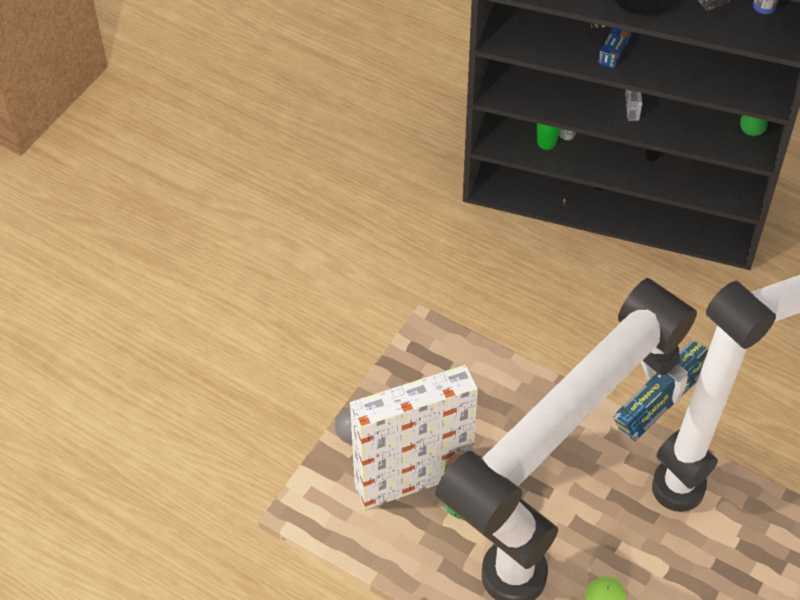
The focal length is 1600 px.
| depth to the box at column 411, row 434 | 8.6 ft |
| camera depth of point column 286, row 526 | 9.1 ft |
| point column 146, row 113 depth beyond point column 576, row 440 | 5.3 ft |
